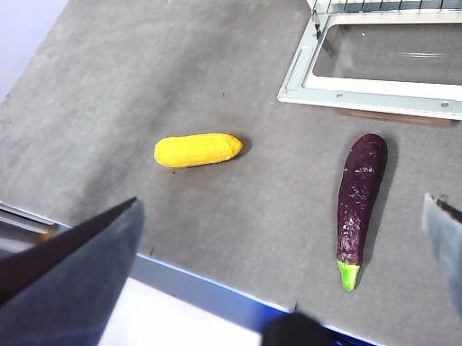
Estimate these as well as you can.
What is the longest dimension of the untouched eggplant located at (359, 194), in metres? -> 0.157 m
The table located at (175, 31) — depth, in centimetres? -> 73.8 cm
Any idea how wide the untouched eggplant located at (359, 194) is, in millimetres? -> 35 mm
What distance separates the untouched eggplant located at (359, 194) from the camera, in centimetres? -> 43.7 cm
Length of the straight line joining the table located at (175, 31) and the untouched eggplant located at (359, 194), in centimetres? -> 48.0 cm
